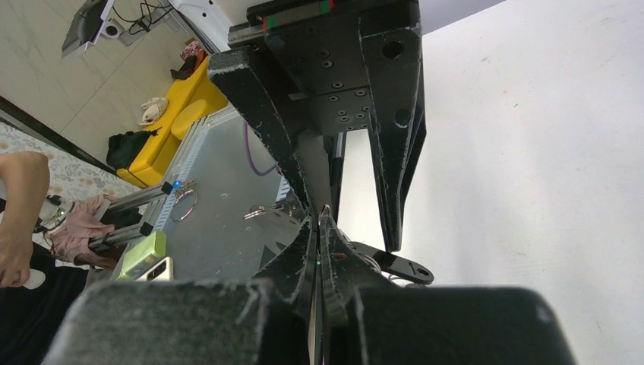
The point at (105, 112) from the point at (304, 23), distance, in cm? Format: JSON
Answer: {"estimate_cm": 289.7}
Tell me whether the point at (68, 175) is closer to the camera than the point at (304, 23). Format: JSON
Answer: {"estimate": false}
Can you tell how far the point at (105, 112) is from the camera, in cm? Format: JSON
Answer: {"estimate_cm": 246.0}
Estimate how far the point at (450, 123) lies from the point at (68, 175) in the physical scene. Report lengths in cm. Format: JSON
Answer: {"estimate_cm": 244.0}
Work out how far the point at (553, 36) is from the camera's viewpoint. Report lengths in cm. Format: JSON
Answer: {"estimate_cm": 50.1}
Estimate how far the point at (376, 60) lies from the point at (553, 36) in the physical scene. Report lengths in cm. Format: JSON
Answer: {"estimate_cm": 53.9}
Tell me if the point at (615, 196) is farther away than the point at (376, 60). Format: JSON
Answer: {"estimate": true}
